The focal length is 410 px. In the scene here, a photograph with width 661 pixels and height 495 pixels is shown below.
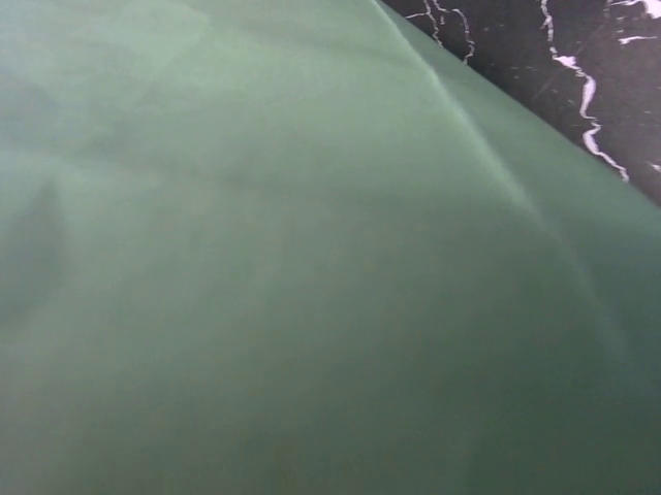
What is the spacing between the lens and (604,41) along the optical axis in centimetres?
15.8

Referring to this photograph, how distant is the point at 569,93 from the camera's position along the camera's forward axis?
167 millimetres

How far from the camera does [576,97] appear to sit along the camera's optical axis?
0.541 feet

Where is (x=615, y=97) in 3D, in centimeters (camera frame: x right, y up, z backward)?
(11.0, 6.0, -15.5)

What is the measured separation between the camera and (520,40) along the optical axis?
0.18 m

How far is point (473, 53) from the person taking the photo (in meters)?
0.20

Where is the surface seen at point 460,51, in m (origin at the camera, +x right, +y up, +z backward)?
(0.065, 0.101, -0.203)

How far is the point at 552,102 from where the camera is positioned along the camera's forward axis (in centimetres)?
17.2

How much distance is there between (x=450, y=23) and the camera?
0.677ft

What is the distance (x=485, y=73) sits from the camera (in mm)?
193

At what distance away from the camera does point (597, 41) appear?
0.16 metres
